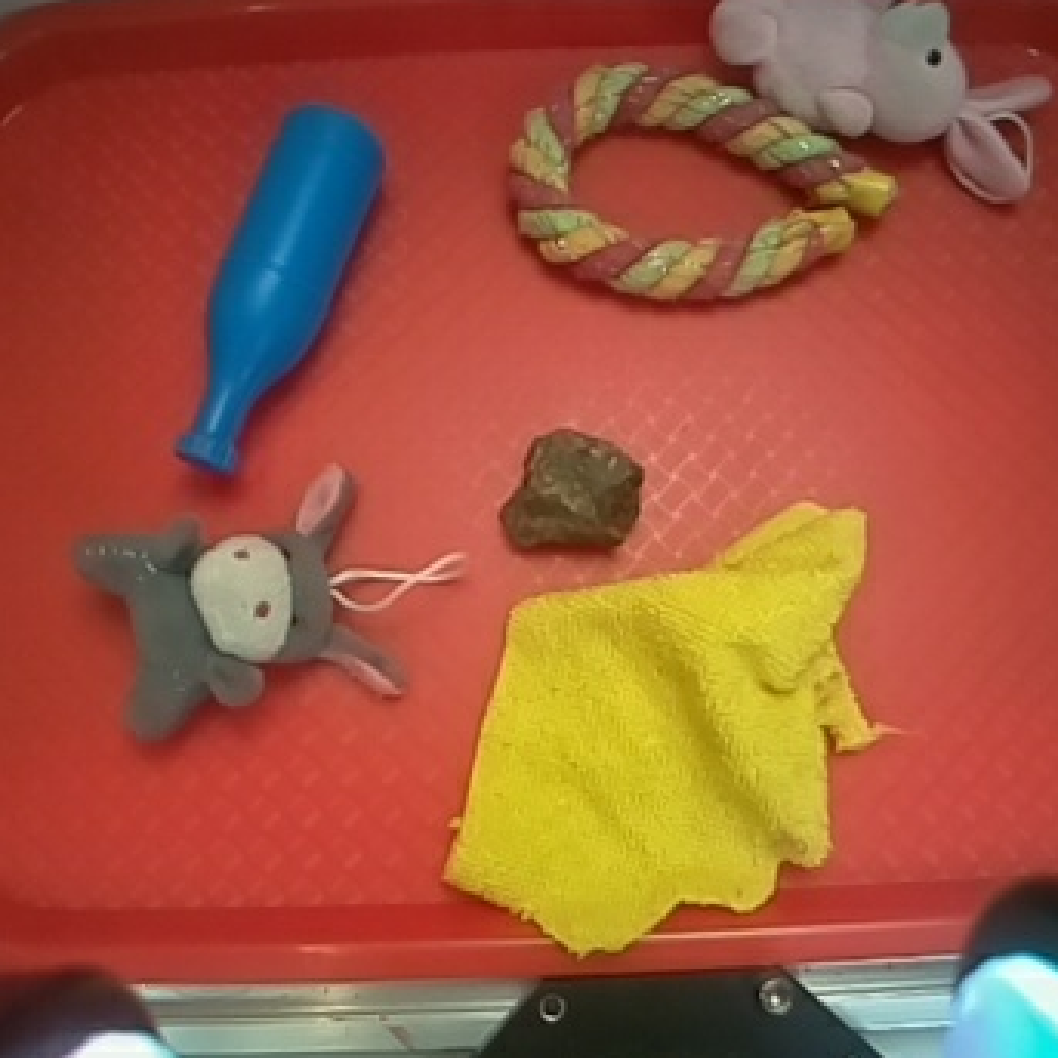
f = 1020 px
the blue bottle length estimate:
0.11 m.
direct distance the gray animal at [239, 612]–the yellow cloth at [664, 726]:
0.11 m.
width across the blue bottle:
0.03 m.
